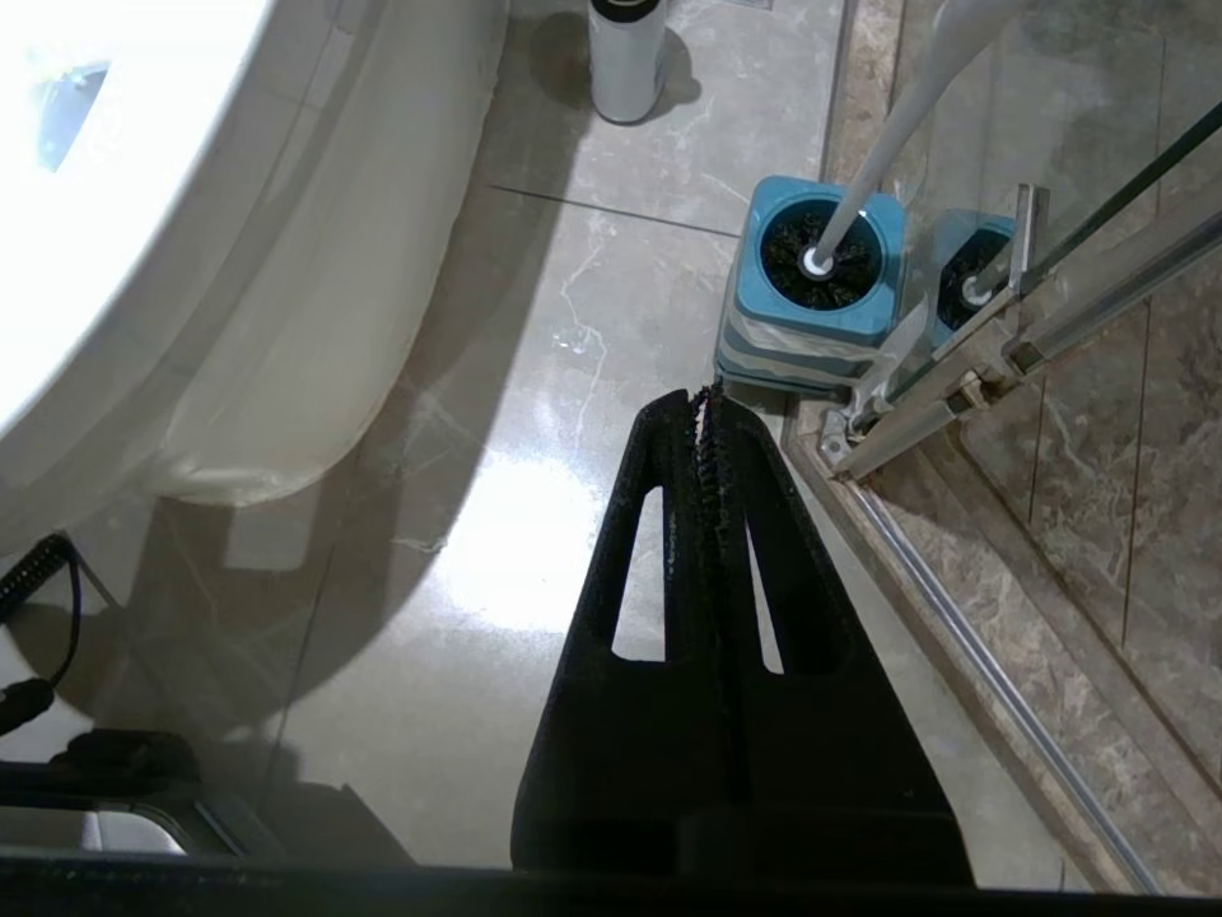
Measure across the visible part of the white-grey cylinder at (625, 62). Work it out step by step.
Physical size ≈ 5.6 cm
Opposite edges: (591, 62), (663, 62)
Apparent size = 663 − 591 = 72 px
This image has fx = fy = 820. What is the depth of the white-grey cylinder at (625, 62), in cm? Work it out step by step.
Distance from the camera = focal length × physical size ÷ apparent size = 820 × 5.6 ÷ 72 = 63.8 cm
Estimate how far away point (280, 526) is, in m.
0.630
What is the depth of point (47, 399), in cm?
25.9
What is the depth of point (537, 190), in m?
0.684
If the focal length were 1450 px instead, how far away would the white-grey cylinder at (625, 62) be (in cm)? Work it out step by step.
Distance from the camera = focal length × physical size ÷ apparent size = 1450 × 5.6 ÷ 72 = 112.8 cm
